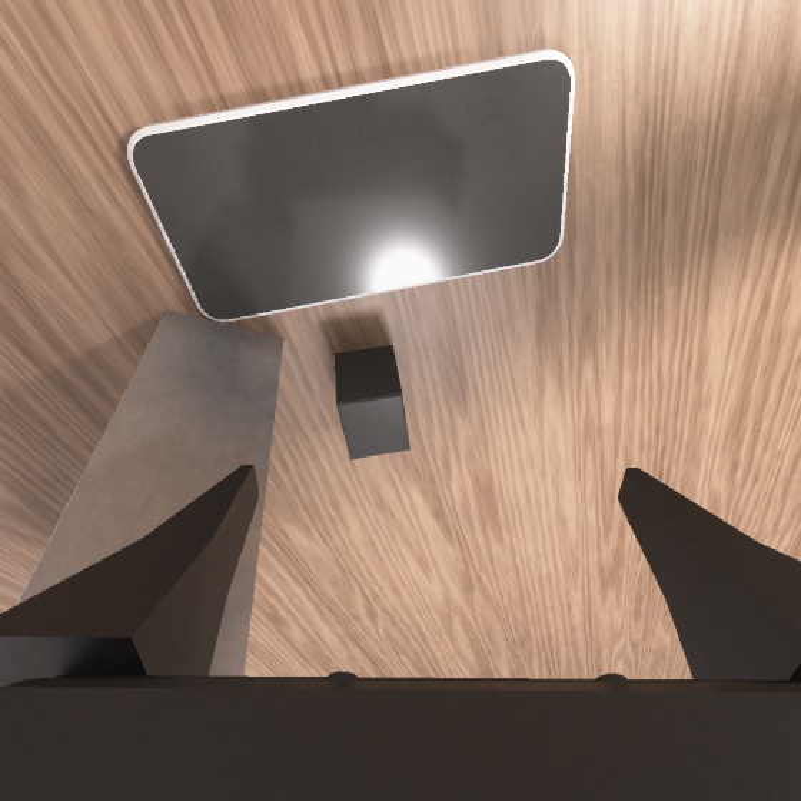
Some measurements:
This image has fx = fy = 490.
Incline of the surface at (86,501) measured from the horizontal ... 90 degrees
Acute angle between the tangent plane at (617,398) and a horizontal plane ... 0 degrees
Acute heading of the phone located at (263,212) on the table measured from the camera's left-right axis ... 8 degrees
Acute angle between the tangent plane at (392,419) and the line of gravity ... 90 degrees
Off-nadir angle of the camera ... 40 degrees
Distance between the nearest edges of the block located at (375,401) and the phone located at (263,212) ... 2.8 cm
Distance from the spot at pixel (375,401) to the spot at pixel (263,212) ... 7.9 cm
